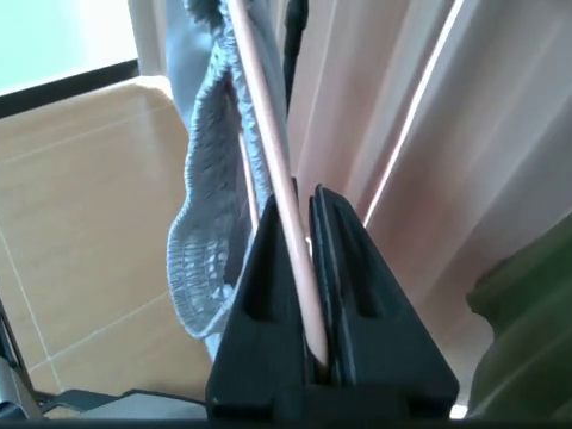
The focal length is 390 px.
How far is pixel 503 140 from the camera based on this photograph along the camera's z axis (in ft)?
1.902

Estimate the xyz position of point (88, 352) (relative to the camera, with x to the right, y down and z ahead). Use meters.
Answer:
(-0.537, 0.374, 1.041)

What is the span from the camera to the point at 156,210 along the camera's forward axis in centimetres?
133.6

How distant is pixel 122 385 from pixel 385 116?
914 millimetres

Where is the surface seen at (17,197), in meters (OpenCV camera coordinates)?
(-0.959, -0.062, 1.358)

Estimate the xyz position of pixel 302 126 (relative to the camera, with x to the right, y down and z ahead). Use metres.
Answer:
(0.038, -0.211, 0.940)

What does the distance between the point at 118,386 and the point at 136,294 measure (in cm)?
25.9

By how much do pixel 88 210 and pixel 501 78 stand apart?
4.188 ft

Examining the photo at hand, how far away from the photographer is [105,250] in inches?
48.60

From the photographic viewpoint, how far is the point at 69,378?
99.8cm

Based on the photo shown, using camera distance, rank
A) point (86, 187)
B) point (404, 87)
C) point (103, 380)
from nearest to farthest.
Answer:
1. point (404, 87)
2. point (103, 380)
3. point (86, 187)

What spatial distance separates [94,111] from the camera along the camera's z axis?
5.354 feet

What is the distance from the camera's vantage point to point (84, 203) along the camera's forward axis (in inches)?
53.19

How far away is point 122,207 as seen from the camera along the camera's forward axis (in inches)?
52.77

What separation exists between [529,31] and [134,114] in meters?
1.501

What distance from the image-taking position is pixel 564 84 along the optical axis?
1.638 ft

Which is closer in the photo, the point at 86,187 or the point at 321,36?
the point at 321,36

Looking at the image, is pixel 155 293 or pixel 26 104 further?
pixel 26 104

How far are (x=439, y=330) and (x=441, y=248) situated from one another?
24.8 cm

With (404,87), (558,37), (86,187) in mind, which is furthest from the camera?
(86,187)

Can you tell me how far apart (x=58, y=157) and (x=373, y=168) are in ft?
4.127

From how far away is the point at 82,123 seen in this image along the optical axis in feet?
5.223
